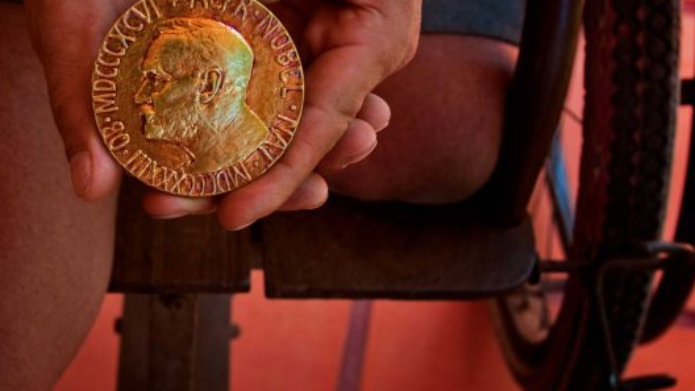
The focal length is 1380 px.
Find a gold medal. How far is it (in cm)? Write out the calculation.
Position in the image: (198, 91)
Opposite edges: (103, 138), (292, 41)
Size in the image = √((292 − 103)² + (138 − 41)²) = 212 px
Physical size ≈ 6.6 cm
Distance from the camera = focal length × physical size ÷ size in the image = 1380 × 6.6 ÷ 212 = 43.0 cm
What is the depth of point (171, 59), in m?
0.425
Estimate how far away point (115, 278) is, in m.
0.510
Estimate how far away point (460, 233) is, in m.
0.527
